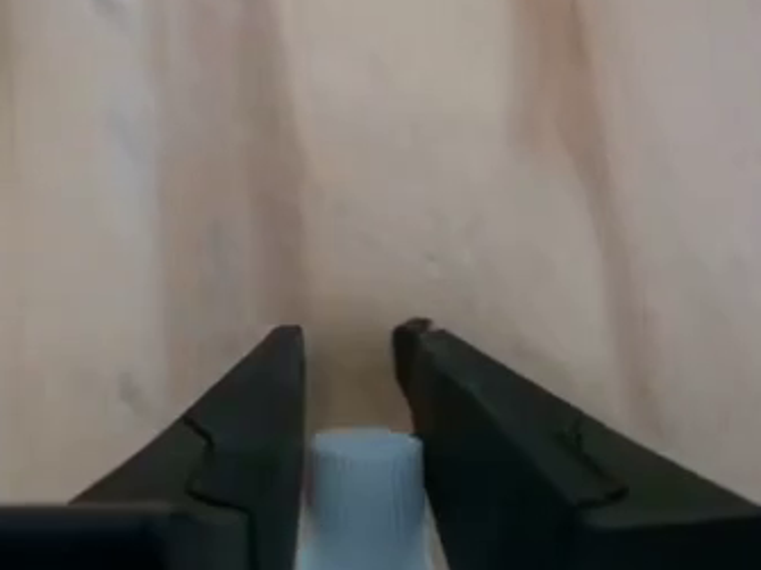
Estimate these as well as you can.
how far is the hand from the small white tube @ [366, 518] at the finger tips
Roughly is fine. about 2 centimetres
